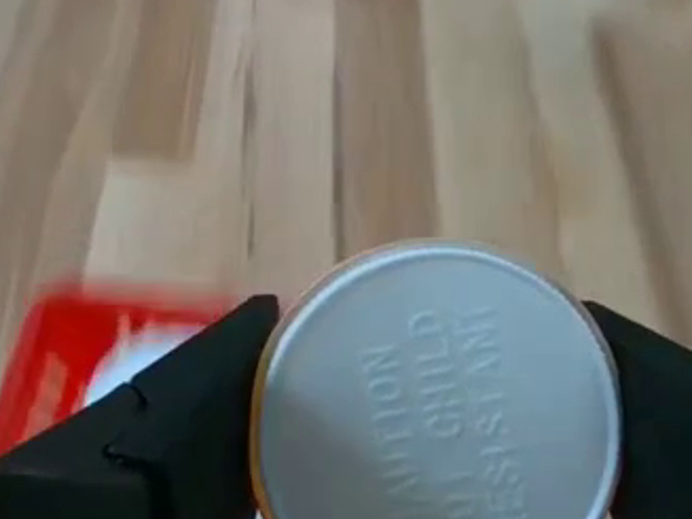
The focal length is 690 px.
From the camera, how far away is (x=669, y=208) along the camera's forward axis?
0.29 metres

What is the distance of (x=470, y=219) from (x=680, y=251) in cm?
9.2

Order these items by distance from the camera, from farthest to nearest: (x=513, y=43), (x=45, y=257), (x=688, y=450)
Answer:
1. (x=513, y=43)
2. (x=45, y=257)
3. (x=688, y=450)

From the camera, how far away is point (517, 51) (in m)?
0.33

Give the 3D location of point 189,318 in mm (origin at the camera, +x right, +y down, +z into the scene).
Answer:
(-39, 14, 173)

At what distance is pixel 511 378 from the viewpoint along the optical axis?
8.4cm

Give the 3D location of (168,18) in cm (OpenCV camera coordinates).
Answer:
(-8.0, -10.9, 30.6)

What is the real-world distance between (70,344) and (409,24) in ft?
0.73

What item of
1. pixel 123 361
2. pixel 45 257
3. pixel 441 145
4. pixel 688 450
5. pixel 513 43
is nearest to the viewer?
pixel 688 450

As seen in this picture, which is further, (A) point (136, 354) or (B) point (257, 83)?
(B) point (257, 83)

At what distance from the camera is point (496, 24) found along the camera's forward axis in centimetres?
33.5

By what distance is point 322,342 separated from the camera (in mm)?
84

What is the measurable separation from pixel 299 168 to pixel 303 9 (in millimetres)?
92

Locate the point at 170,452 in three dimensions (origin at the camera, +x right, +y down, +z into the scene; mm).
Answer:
(-16, 17, 63)

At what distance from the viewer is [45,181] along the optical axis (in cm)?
25.9

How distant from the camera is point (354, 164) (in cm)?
28.3

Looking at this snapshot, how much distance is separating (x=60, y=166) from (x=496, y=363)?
0.23 m

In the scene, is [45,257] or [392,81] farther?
[392,81]

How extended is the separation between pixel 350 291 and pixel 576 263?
21.3 cm

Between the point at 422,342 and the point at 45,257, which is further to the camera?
the point at 45,257

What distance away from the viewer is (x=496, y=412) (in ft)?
0.28

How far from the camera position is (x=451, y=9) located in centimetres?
33.5

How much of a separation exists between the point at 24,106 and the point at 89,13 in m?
0.06
